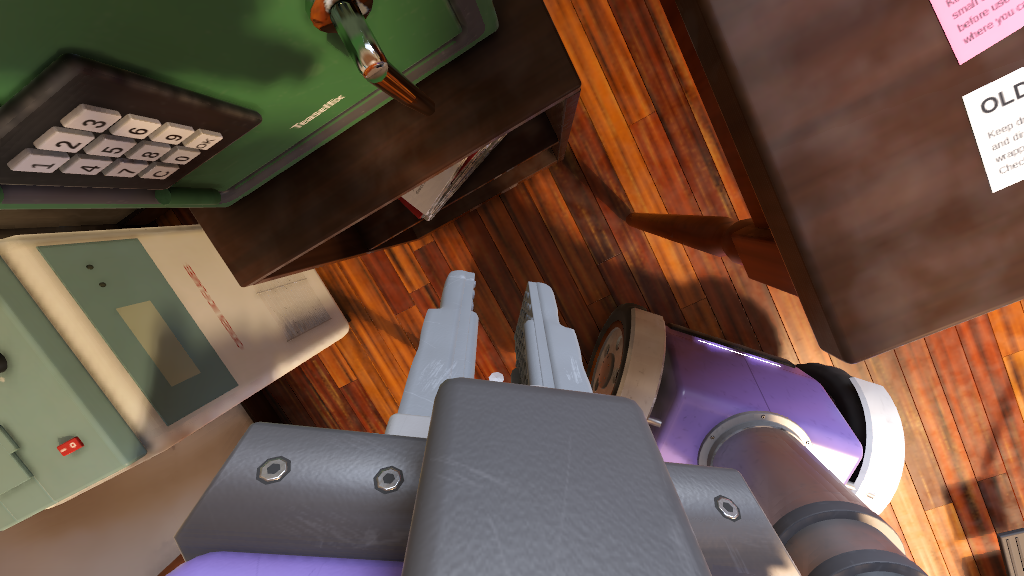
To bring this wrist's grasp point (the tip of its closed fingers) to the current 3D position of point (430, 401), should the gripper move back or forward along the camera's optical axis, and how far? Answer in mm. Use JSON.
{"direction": "back", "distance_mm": 69}

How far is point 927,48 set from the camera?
0.636ft

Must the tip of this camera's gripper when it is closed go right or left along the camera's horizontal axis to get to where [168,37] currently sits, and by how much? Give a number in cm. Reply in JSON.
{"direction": "left", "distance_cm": 16.9}

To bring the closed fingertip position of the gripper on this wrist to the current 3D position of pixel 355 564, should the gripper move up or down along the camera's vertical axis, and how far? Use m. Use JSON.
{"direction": "down", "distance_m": 0.031}

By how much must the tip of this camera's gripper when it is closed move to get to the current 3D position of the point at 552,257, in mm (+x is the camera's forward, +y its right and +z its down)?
(859, 116, -89)

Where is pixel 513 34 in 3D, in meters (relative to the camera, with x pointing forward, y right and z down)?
(0.355, 0.001, -0.238)

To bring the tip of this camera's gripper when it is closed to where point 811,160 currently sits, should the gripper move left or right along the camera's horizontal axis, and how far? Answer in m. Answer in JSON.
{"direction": "right", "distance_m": 0.173}

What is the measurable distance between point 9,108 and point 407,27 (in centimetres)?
22.1

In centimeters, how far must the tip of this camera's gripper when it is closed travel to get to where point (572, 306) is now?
90.1

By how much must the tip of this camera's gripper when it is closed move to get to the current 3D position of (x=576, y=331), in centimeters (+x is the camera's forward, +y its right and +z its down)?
(89.7, 18.7, 11.4)

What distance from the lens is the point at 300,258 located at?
535 mm

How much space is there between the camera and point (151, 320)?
0.603 meters

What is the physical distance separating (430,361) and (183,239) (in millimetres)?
871

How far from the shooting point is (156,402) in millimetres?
559

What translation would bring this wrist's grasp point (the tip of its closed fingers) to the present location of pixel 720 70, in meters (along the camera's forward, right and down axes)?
(0.055, 0.124, -0.129)

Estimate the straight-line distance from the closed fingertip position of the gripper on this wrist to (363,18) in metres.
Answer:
0.199

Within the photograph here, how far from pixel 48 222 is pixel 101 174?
1047mm

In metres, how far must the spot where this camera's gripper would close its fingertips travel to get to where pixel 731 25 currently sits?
0.196

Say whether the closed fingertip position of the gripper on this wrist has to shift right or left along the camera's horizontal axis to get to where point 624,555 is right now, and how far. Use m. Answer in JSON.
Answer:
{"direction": "right", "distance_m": 0.018}

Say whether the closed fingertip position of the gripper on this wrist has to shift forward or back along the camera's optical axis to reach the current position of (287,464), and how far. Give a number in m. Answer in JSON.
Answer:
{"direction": "back", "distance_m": 0.097}
